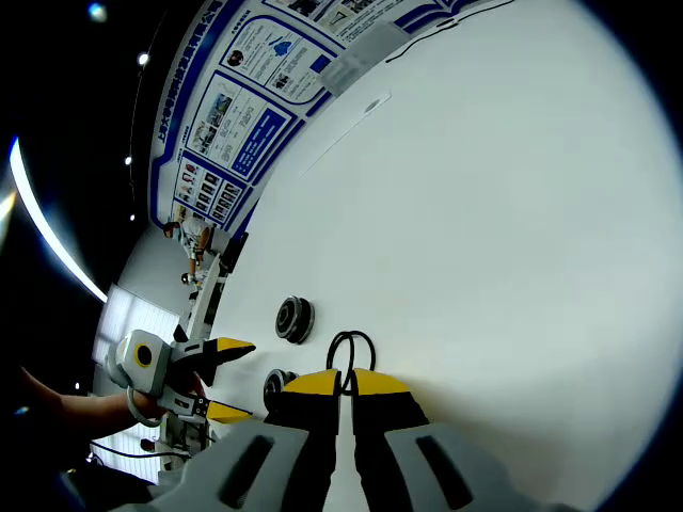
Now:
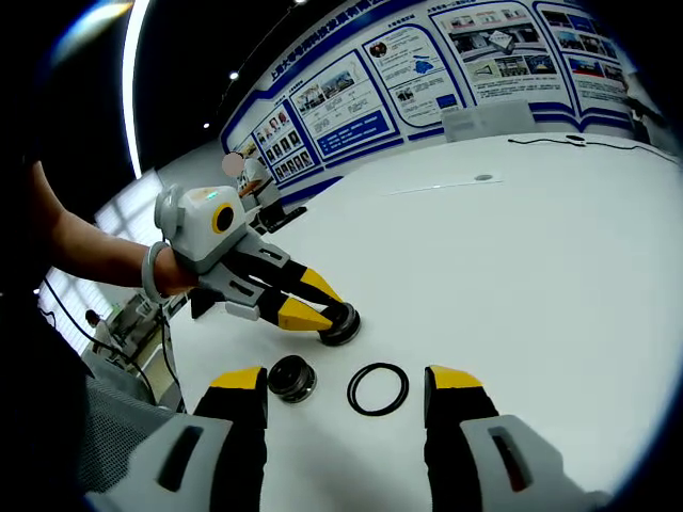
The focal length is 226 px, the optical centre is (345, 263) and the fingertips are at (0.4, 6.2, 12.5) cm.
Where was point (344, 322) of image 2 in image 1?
[292, 318]
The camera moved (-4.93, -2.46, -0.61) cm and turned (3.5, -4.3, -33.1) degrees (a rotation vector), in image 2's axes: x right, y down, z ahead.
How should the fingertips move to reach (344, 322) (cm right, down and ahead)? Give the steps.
In image 1: (292, 318)
Lens distortion: small
With the camera's turn undone = (292, 318) rotated by (-3.5, 4.3, 33.1) degrees = (283, 298)
Parallax in x = 283 − 344 = -61 px
Pixels from centre = 283 − 345 = -62 px
Depth = (focal length × move right − pixels from centre × move ahead) / parallax = (226 × (-4.93) − (-62) × (-0.61)) / (-61) = (-1114.18 − 37.82) / (-61) = -1152 / (-61) = 18.9 cm
Right of the camera ≈ -0.1 cm
Down from the camera ≈ 5.1 cm
From the fingertips = (right, down, depth) − fingertips = (-0.1, 5.1, 18.9) − (0.4, 6.2, 12.5) = (-0.5, -1.1, 6.4) cm
Would closing now pinch that exact spot? no
